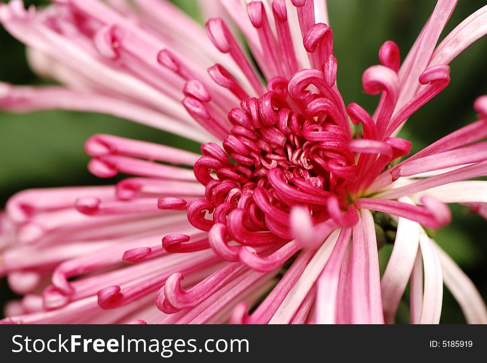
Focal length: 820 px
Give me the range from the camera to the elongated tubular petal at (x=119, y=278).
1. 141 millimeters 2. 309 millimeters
1.
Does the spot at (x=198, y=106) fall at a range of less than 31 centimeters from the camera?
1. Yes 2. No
1.
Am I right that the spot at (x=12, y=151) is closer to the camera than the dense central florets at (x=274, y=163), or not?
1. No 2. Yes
1.
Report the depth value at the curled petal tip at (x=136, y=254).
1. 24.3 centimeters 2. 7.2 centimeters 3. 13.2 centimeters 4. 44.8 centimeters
3.
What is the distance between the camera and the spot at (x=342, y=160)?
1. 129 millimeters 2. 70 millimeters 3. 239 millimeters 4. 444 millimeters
1.
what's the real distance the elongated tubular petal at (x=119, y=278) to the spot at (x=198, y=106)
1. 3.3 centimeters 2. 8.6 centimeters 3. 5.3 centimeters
1.
